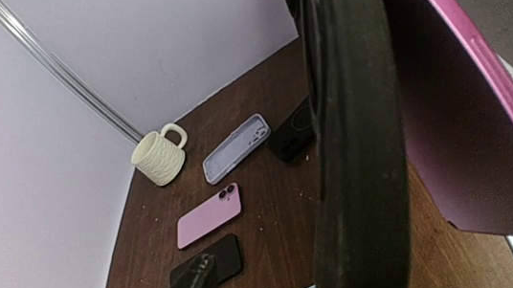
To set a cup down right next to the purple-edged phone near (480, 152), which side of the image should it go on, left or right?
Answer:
right
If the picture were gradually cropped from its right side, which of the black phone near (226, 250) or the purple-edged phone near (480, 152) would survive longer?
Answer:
the black phone
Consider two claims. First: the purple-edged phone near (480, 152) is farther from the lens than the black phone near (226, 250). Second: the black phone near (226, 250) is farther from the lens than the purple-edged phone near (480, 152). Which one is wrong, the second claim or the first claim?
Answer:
the first claim
